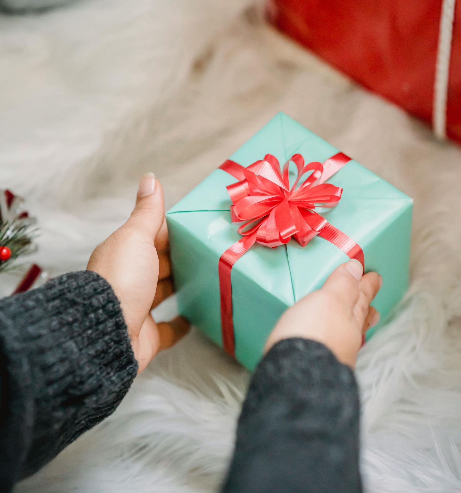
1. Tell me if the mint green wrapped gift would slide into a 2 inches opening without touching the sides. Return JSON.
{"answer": false}
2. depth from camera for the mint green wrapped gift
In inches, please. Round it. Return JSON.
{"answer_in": 19}
